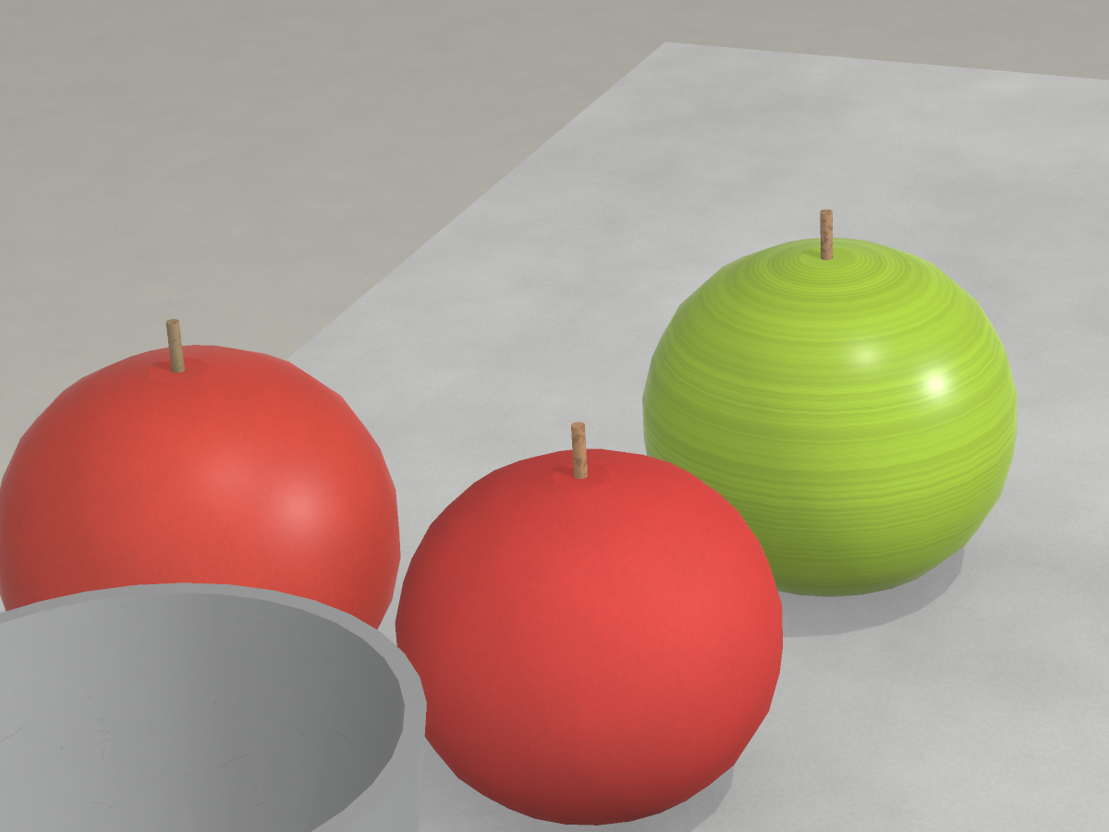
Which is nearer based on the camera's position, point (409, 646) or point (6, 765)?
point (6, 765)

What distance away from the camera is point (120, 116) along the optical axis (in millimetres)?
3580

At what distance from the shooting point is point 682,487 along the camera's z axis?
52.2cm

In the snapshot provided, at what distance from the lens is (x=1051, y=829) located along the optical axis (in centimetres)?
52.8

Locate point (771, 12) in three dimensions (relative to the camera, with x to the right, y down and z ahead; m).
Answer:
(0.288, -0.535, 3.822)

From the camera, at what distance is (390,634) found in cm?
60.5

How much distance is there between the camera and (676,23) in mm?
3800

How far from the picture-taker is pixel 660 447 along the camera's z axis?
592mm

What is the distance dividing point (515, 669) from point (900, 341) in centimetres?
11.9

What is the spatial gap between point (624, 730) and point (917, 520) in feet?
0.332

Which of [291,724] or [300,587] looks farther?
[300,587]

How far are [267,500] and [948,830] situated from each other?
140 mm

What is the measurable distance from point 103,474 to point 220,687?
117mm

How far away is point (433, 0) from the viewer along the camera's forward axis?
12.953 feet

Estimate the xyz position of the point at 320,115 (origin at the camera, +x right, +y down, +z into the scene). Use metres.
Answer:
(-0.288, -0.370, 3.547)

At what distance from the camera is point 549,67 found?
3.667 meters

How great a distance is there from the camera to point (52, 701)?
1.395ft

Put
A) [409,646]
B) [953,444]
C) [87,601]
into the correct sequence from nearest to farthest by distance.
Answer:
[87,601] → [409,646] → [953,444]

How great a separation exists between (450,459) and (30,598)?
0.156 metres

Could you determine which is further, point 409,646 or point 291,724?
point 409,646

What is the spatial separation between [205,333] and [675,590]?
248.7 centimetres

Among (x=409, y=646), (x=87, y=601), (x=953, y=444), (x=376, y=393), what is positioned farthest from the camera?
(x=376, y=393)

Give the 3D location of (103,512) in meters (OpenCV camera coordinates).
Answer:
(-0.083, 0.018, 0.532)
